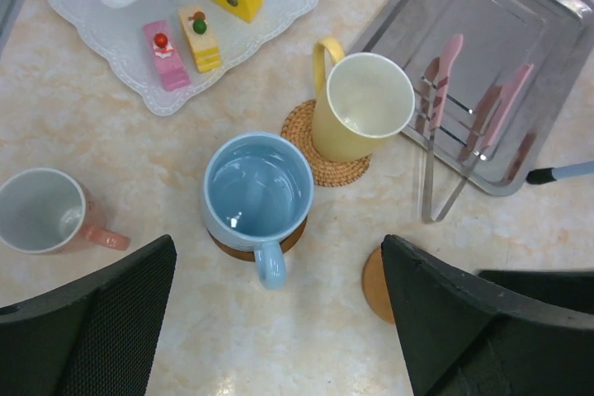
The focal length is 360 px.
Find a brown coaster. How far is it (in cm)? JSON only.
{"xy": [335, 173], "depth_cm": 39.8}
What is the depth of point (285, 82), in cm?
42.2
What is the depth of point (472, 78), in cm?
45.8
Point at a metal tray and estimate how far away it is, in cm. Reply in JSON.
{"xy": [539, 32], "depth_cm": 48.9}
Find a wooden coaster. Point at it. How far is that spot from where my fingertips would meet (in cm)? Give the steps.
Where the fingertips would meet: pixel (278, 244), depth: about 14.9 cm
Wooden coaster: pixel (374, 285), depth: about 37.7 cm
Ahead = object depth - fingertip depth = 37.7 - 14.9 = 22.8 cm
Right of the fingertips: about 10.1 cm
Down from the fingertips: about 7.3 cm
Distance = sqrt(ahead^2 + right^2 + down^2) = sqrt(22.8^2 + 10.1^2 + 7.3^2) = 26.0 cm
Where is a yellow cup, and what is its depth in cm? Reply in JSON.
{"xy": [364, 107], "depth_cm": 38.2}
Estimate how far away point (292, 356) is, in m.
0.355
